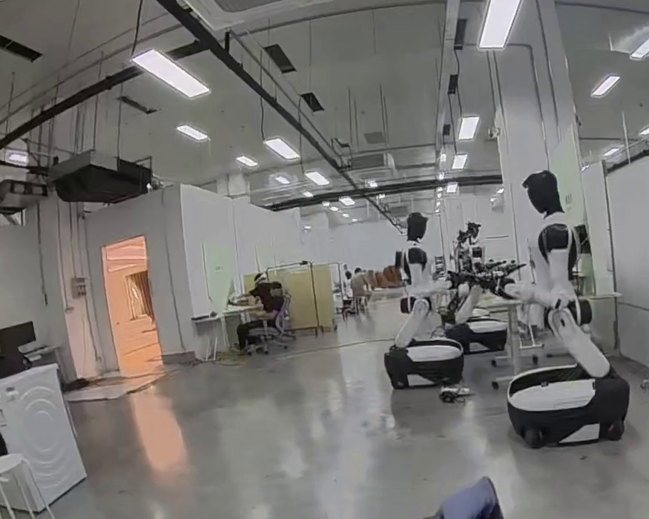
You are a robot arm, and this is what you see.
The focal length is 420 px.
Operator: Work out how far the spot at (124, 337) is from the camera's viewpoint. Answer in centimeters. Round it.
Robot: around 791 centimeters
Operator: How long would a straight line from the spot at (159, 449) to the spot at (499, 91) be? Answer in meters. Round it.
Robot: around 6.05 meters
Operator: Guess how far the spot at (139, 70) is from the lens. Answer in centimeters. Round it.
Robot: around 436 centimeters
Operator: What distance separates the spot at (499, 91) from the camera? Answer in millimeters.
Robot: around 5591 millimeters
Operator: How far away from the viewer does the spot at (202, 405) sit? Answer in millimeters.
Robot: around 4445 millimeters
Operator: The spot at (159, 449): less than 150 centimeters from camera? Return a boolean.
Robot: false
